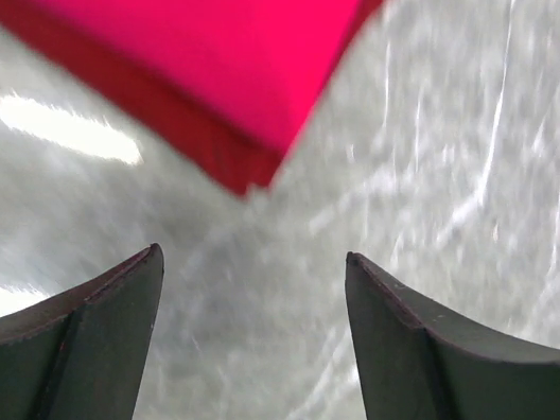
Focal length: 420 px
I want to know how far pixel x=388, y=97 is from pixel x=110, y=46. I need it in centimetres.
21.2 centimetres.
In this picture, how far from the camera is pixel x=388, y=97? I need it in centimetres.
33.3 centimetres.
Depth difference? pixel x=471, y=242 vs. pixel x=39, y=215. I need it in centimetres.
14.3 centimetres.
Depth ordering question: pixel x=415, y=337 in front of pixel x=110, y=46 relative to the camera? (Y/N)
Y.
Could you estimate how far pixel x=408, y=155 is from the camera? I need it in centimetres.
34.6 centimetres.
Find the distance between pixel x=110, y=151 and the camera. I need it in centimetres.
25.3 centimetres.
